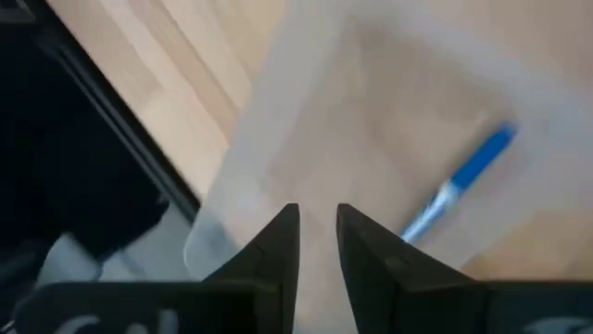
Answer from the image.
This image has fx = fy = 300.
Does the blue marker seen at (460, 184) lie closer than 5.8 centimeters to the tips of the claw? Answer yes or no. no
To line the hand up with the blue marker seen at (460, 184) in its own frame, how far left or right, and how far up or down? right 9.3 centimeters, down 2.2 centimeters
